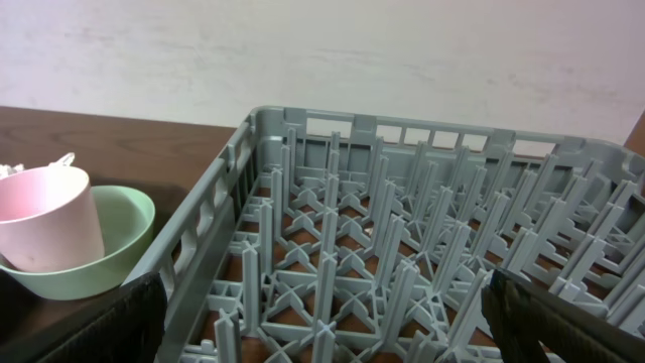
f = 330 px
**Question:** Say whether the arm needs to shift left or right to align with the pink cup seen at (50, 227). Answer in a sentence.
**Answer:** To bring the tool in line with the pink cup seen at (50, 227), nudge it left.

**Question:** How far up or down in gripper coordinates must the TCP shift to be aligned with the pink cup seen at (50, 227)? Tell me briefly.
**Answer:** It's 0.06 metres down.

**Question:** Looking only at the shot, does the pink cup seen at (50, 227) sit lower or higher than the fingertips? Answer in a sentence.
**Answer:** The pink cup seen at (50, 227) is higher in the shot.

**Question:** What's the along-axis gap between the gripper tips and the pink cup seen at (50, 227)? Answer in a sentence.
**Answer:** Measured along the approach axis, the fingertips are short of the pink cup seen at (50, 227) by 0.13 metres.

